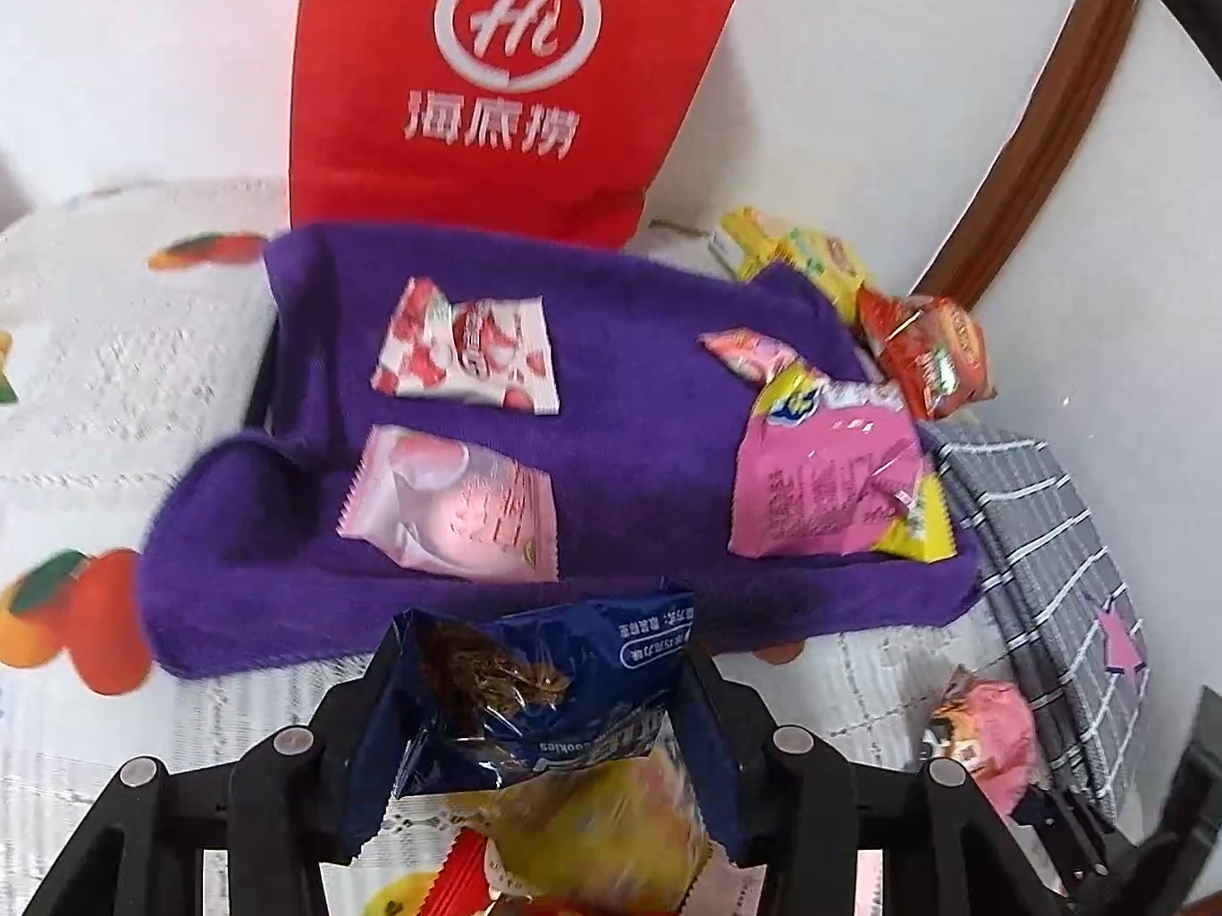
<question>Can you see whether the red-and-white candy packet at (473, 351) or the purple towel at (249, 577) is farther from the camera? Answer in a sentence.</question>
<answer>In this photo, of the red-and-white candy packet at (473, 351) and the purple towel at (249, 577), the more distant one is the red-and-white candy packet.</answer>
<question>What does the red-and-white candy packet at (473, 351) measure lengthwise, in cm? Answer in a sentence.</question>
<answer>In real life, the red-and-white candy packet at (473, 351) is about 7 cm long.</answer>
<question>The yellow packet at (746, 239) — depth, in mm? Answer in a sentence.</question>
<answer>The range from the camera to the yellow packet at (746, 239) is 382 mm.</answer>
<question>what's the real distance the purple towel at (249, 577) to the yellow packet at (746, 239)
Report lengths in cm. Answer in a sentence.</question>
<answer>The estimated distance from the yellow packet at (746, 239) to the purple towel at (249, 577) is 41 cm.</answer>
